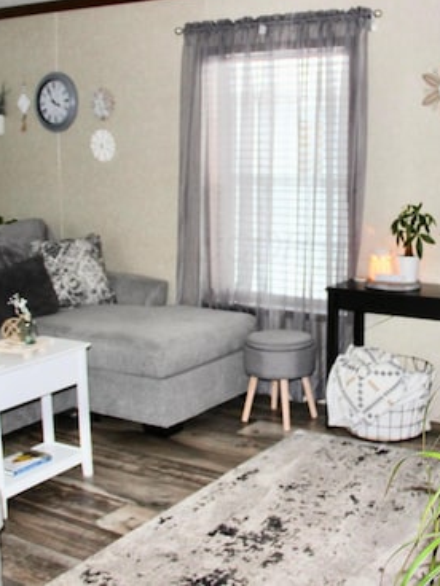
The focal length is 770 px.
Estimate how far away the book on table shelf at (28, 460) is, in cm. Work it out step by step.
Edges: (7, 474), (49, 454)
Physical size ≈ 19.7 cm
Size in pixels = sqrt((49 - 7)^2 + (474 - 454)^2) = 47 px
Depth = focal length * physical size / size in pixels = 770 * 19.7 / 47 = 322.7 cm
